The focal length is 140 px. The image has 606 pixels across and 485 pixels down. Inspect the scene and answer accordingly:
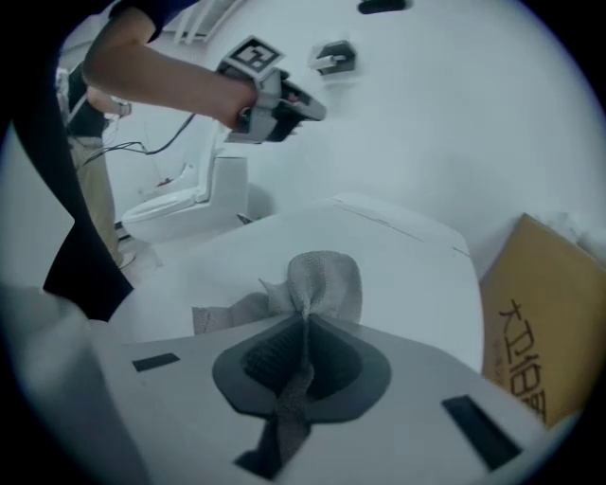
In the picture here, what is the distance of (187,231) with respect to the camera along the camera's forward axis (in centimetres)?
66.1

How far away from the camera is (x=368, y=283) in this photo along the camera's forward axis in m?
0.16

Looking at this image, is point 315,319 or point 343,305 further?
point 343,305

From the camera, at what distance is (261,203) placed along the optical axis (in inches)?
42.97

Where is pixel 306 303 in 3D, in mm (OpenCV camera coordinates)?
(1, 48, 107)

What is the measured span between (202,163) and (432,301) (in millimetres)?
1156

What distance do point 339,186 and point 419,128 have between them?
1.323 ft

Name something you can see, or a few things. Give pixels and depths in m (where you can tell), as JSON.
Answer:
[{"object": "toilet lid", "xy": [370, 255], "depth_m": 0.208}, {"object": "cloth", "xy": [317, 283]}]

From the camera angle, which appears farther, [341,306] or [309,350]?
[341,306]

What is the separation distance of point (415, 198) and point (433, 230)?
218 mm

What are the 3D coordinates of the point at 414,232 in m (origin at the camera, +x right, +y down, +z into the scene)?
(0.245, -0.023, 0.278)

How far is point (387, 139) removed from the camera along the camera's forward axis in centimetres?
42.6

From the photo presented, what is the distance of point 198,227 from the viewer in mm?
689

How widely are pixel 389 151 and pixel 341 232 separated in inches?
17.70

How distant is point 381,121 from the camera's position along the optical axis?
1.345ft

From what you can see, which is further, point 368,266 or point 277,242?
point 277,242

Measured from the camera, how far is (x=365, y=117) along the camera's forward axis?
43.7 centimetres

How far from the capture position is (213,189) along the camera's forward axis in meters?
0.64
